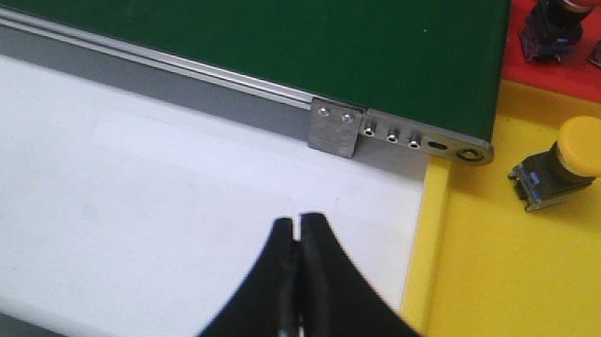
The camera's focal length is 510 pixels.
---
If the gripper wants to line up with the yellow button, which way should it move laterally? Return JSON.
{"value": "right"}
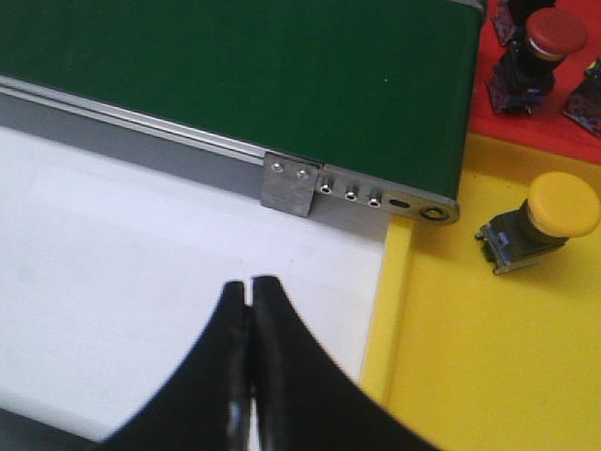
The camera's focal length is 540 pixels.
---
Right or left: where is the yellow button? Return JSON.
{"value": "right"}
